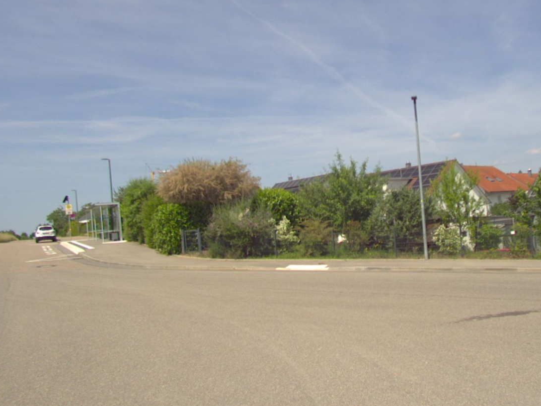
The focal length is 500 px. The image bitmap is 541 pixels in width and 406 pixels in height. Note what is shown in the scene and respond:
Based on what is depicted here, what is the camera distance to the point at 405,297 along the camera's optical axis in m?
10.3

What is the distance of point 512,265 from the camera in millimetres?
16136

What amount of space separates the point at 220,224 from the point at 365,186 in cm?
718

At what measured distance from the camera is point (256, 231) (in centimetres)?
2113

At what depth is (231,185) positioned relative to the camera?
78.9 ft

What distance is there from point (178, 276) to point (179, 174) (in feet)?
25.2

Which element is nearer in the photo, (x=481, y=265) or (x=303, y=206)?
(x=481, y=265)

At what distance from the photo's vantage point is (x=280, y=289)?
11.9 metres

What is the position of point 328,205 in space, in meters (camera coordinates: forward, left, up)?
(24.82, -2.92, -0.13)

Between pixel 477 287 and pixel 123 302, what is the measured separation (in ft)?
26.6

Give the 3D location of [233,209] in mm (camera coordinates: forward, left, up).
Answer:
(22277, 1620, -293)

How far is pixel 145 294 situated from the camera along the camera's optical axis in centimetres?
1177

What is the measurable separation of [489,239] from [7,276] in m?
18.1

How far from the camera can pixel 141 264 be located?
20930 mm

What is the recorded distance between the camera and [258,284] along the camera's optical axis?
13321 mm

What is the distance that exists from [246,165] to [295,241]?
489 cm

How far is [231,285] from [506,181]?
66.9 metres

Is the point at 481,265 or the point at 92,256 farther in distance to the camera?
the point at 92,256

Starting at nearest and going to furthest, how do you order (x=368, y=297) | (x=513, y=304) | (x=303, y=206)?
(x=513, y=304) < (x=368, y=297) < (x=303, y=206)

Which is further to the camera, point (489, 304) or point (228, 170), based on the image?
point (228, 170)

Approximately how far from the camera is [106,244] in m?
34.3

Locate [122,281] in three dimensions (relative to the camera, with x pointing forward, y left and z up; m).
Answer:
(15.56, 4.49, -2.33)

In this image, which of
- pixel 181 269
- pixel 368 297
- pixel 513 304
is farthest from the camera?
pixel 181 269
